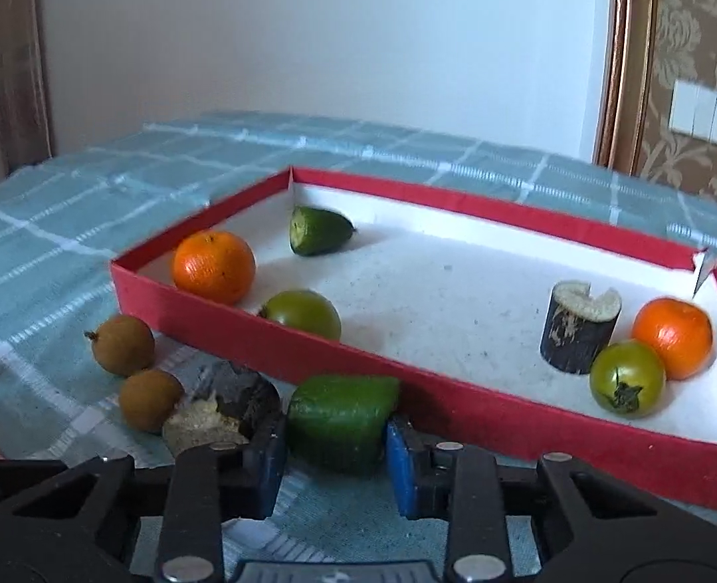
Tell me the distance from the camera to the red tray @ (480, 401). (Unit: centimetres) 16.5
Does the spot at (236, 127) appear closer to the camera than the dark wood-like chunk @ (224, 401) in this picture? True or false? false
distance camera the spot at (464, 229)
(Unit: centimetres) 33.4
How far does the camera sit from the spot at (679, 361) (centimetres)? 20.1
